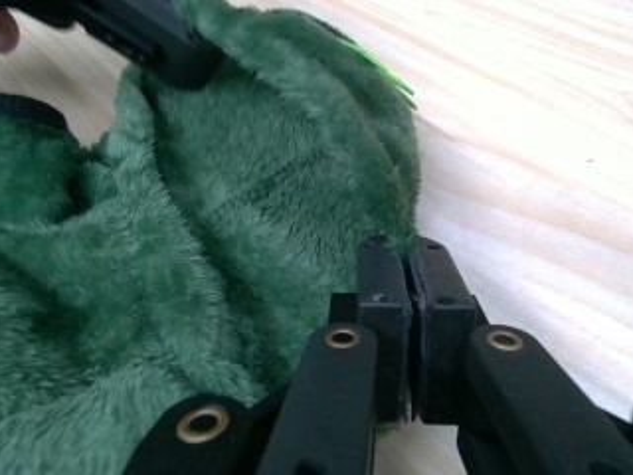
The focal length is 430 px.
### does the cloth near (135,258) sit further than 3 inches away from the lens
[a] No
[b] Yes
[b] Yes

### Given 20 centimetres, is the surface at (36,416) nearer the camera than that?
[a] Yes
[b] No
[a] Yes

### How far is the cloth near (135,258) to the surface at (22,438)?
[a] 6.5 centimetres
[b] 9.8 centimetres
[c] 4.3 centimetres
[c] 4.3 centimetres

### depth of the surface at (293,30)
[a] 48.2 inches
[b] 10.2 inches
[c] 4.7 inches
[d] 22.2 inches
[c] 4.7 inches

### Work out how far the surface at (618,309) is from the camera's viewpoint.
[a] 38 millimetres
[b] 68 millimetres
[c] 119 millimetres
[c] 119 millimetres

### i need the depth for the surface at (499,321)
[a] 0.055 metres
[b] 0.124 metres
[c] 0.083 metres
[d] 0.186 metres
[b] 0.124 metres

